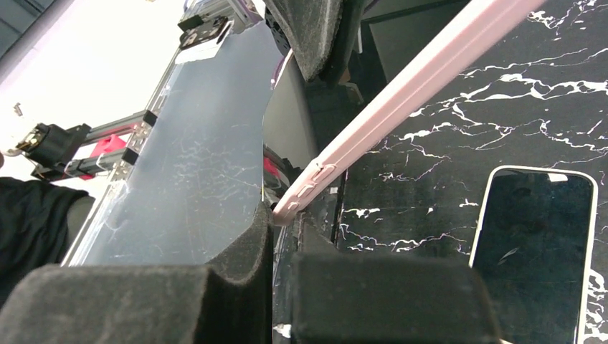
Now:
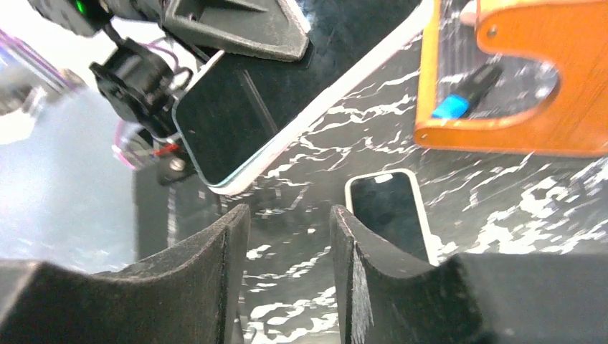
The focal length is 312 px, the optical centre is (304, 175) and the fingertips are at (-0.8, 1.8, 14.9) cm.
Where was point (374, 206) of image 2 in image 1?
[518, 207]
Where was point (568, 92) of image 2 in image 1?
out of view
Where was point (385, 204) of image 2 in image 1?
[536, 210]
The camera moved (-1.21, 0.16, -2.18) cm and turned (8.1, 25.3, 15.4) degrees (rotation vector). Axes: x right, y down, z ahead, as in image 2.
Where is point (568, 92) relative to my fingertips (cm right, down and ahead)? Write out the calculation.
In image 1: out of view, so can't triangulate
Depth by eye ≈ 25.9 cm
Right of the camera ≈ 22.2 cm
Down from the camera ≈ -6.9 cm
Offset = (right, down, depth) - fingertips = (22.2, -6.9, 25.9) - (-0.8, 1.8, 14.9) = (23.0, -8.7, 11.0) cm
If I closed now, would that point be between the fingertips? no
